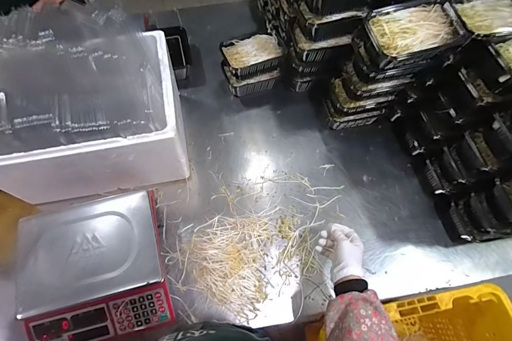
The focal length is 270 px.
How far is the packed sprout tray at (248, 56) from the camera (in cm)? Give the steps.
Edge pixels: (226, 64), (281, 46)
True size ≈ 17.0 cm
Size in the image = √((281 − 226)² + (64 − 46)²) = 58 px
Distance = focal length × true size / size in the image = 270 × 17.0 / 58 = 79.1 cm
